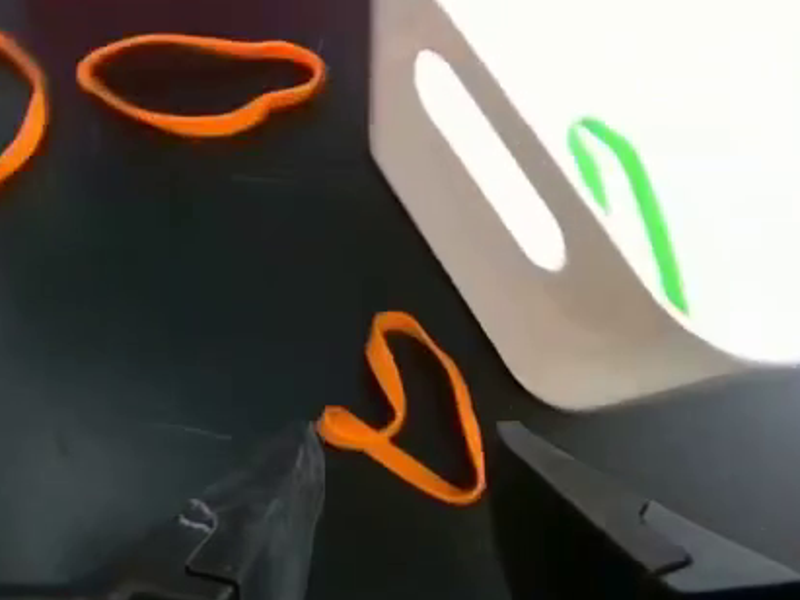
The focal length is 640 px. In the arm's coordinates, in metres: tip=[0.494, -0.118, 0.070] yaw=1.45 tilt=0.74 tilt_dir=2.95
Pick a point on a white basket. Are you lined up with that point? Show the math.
White basket: pixel (791, 106)
Spot straight below the gripper: (378, 507)
Offset right in the image: about 0.149 m
Offset up in the image: about 0.139 m
Image right, in the arm's axes = (cos(yaw), sin(yaw)) = (cos(1.45), sin(1.45)) = (0.121, 0.993)
Image up, in the arm's axes = (-sin(yaw), cos(yaw)) = (-0.993, 0.121)
Move = offset right * image right + offset up * image up = 0.149 * (0.121, 0.993) + 0.139 * (-0.993, 0.121) = (-0.120, 0.165) m
Goal = tip + move = (0.494, -0.118) + (-0.120, 0.165) = (0.374, 0.047) m
Distance to move = sqrt((-0.120)^2 + 0.165^2) = 0.204 m
Lined up (within 0.02 m)? 0.204 >= 0.02, so no
